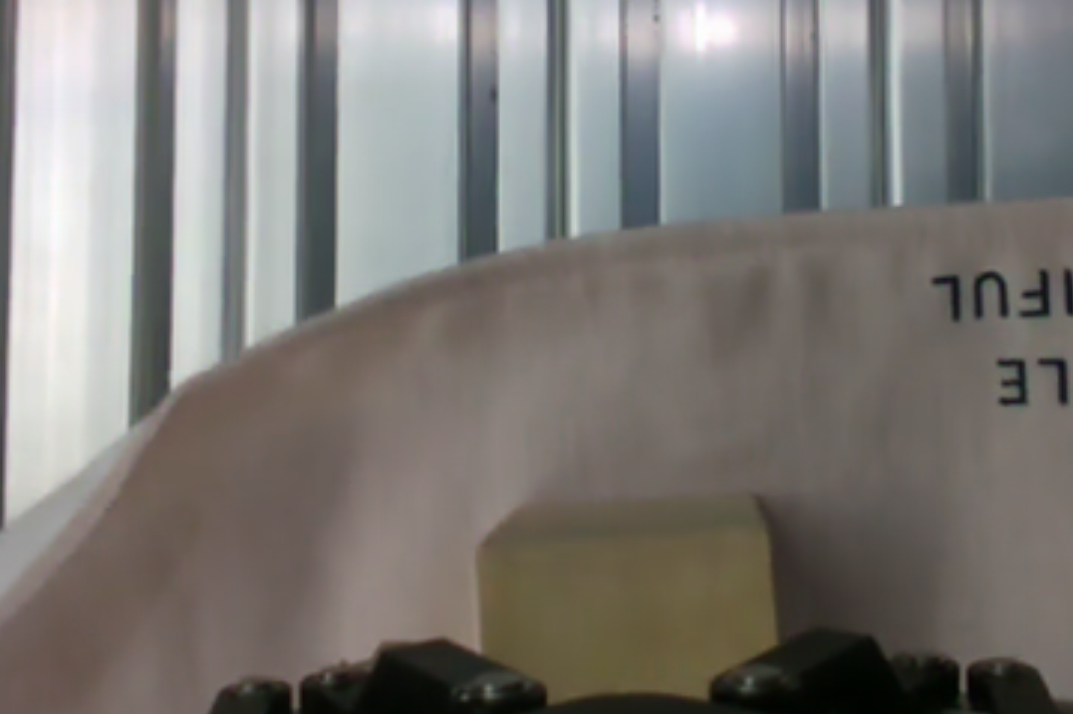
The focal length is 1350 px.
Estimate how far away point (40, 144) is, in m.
0.335
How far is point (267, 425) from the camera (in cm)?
31.7
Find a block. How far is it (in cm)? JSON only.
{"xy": [626, 587], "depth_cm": 26.6}
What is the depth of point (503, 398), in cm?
32.3
